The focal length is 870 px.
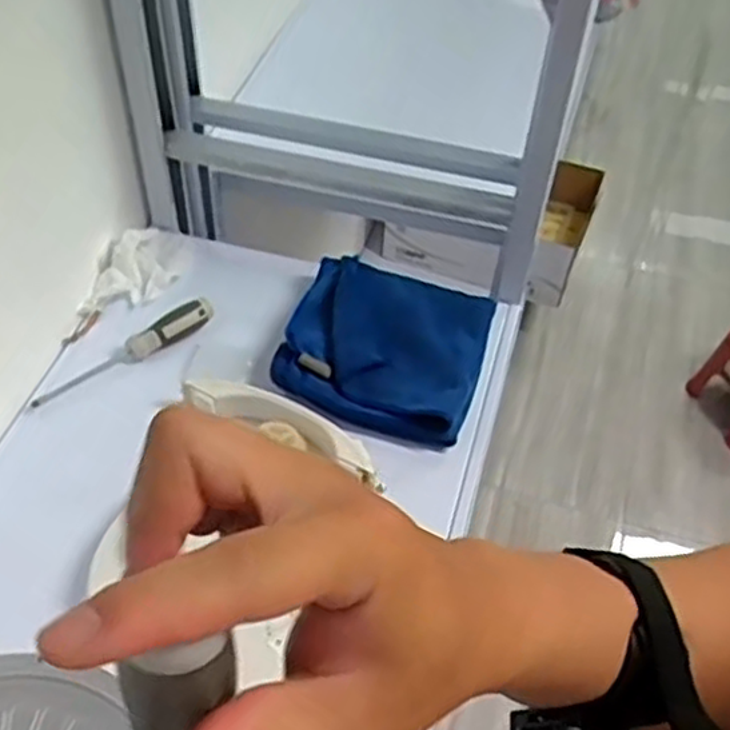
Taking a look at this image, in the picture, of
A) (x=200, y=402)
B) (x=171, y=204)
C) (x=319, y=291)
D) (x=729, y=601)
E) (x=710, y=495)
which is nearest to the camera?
(x=729, y=601)

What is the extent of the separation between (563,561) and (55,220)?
64.3 centimetres

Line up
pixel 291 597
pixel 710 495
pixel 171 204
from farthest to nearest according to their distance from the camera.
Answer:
pixel 710 495, pixel 171 204, pixel 291 597

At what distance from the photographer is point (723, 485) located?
6.615 ft

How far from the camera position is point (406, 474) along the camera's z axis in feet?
2.472

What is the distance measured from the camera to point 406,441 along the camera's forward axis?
75.5 cm

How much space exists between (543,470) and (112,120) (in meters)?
1.581

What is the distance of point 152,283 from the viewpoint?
2.886ft

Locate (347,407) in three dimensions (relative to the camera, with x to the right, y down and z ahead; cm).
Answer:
(-1.5, 3.8, 76.1)

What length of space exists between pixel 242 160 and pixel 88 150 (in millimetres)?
165

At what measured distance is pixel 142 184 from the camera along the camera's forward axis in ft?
2.972

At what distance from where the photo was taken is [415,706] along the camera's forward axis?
23.9 centimetres

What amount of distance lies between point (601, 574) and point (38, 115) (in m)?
0.648

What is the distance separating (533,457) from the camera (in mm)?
2163

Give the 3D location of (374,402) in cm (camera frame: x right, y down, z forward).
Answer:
(0.8, 3.4, 76.3)

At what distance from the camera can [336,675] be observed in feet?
0.731

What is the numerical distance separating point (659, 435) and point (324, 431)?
57.76 inches

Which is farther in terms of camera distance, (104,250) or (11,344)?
(104,250)

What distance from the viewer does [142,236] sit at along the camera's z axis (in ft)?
2.963

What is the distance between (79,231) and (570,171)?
1587 millimetres

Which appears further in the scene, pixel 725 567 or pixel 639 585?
pixel 725 567

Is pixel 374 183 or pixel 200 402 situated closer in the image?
pixel 200 402

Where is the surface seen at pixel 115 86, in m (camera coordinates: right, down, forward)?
(-0.233, -0.259, 0.827)
